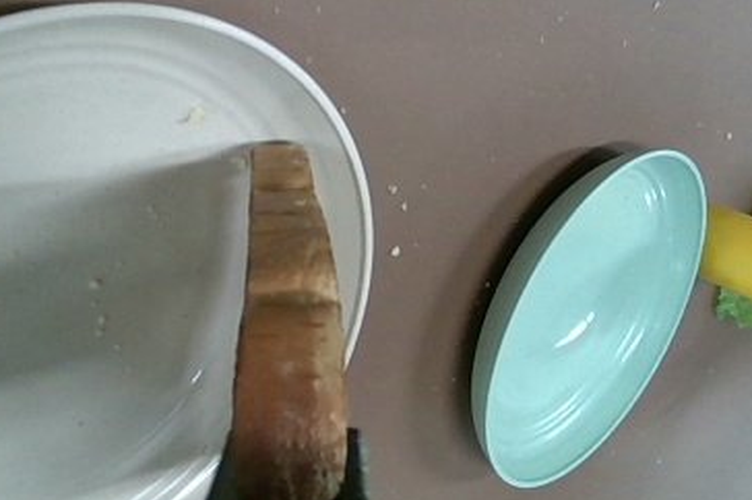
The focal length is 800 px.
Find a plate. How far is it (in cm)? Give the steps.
Pixel: (596, 286)
Edge pixels: (497, 469), (674, 151)
Span in the image = √((674 - 497)² + (469 - 151)²) = 364 px
Actual span ≈ 19.6 cm
Distance from the camera = focal length · actual span / span in the image = 800 · 19.6 / 364 = 43.1 cm
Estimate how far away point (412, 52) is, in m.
0.304
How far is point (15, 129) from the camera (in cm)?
20.5
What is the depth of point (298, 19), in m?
0.264
